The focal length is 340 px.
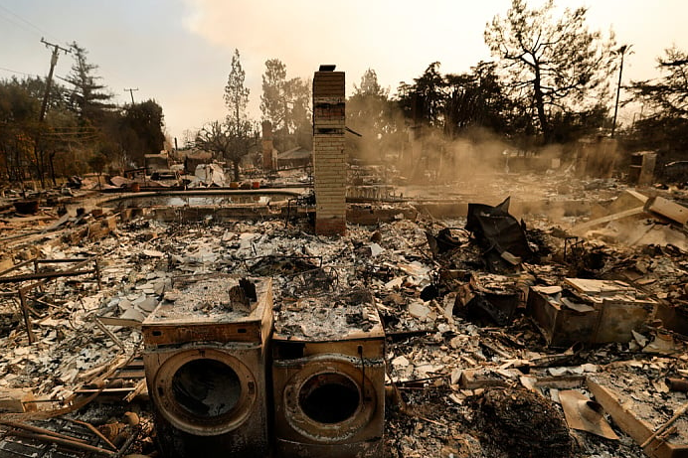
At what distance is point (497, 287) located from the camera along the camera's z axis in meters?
5.21

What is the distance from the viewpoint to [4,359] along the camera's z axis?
4.01 metres

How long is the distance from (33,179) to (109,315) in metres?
21.0

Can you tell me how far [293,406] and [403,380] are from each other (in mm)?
1713

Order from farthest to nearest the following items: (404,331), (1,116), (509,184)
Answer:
(1,116) → (509,184) → (404,331)

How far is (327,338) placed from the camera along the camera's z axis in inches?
92.4

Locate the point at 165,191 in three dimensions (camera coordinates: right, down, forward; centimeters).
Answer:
(-778, -164, 1442)

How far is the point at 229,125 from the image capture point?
28.7m

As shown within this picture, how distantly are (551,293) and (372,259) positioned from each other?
3248mm

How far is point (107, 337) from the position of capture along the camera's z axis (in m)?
4.51

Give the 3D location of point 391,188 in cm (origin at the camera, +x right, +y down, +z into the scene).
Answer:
(214, -188, 1598)

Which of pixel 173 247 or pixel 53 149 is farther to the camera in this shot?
pixel 53 149

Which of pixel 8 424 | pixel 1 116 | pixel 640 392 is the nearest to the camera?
pixel 8 424

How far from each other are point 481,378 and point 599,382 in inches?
44.6

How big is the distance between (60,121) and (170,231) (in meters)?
28.5

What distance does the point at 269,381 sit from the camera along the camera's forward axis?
8.05 ft

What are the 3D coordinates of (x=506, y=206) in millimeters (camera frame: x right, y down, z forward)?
(3556, -499, 7739)

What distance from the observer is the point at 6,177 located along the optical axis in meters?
19.9

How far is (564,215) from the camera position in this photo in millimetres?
11765

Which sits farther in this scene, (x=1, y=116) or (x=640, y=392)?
(x=1, y=116)

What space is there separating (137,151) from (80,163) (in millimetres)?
12874

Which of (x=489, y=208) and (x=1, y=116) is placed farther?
(x=1, y=116)

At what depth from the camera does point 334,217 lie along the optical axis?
7842mm
